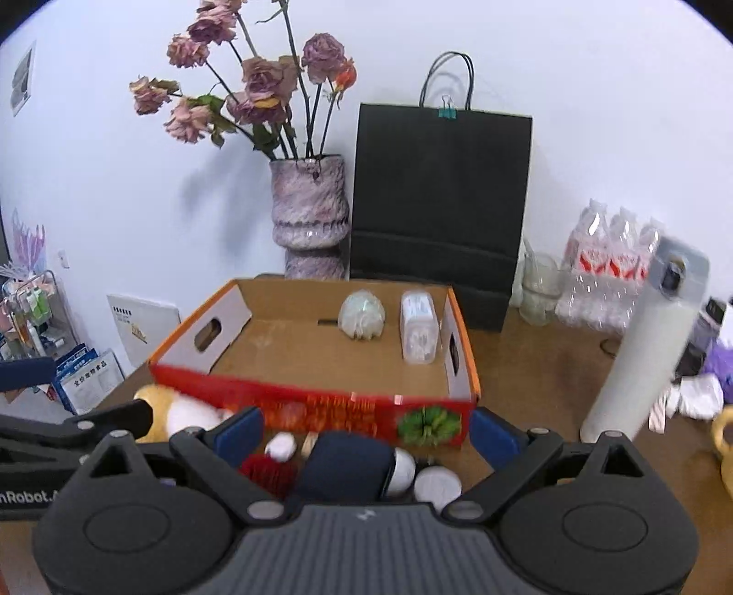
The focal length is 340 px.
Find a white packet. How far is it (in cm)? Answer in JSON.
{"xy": [418, 333], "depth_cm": 39.9}
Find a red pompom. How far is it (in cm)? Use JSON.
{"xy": [268, 472], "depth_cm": 25.8}
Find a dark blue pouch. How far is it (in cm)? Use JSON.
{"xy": [343, 467], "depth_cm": 23.9}
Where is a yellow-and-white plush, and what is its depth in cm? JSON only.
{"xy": [178, 414], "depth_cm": 26.6}
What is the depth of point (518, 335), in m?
0.484
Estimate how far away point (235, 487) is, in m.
0.061
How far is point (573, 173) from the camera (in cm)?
43.3
